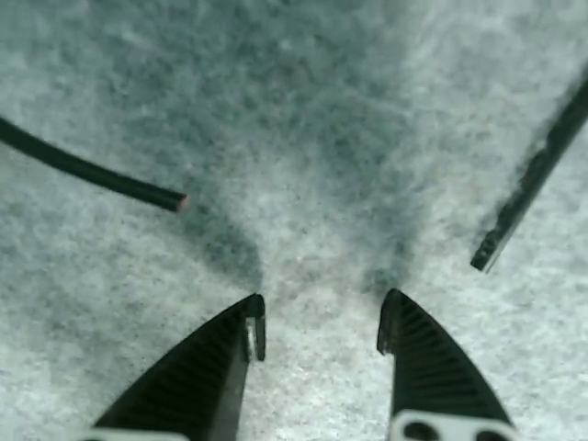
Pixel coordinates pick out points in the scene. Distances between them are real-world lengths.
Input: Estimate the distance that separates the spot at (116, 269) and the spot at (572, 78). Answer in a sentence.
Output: The spot at (116, 269) and the spot at (572, 78) are 13 cm apart.
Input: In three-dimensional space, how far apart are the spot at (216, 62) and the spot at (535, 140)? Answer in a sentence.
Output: In the real scene, the spot at (216, 62) and the spot at (535, 140) are separated by 8 cm, point to point.
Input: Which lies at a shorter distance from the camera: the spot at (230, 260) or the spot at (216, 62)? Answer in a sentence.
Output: Of the spot at (230, 260) and the spot at (216, 62), the one in front from the camera's view is the spot at (216, 62).
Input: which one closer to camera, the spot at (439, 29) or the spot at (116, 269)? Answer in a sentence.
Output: Of the two, the spot at (439, 29) and the spot at (116, 269), the one nearest the camera is the spot at (439, 29).
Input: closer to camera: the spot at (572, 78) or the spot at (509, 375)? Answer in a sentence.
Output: Looking at the spot at (572, 78) and the spot at (509, 375), the camera sits closer to the spot at (572, 78).
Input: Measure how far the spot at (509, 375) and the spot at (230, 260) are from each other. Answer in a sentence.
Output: Measured point to point, the spot at (509, 375) and the spot at (230, 260) are 10 cm apart.
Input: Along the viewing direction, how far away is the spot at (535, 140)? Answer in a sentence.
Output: From the look of it, the spot at (535, 140) is 10 cm from the camera.
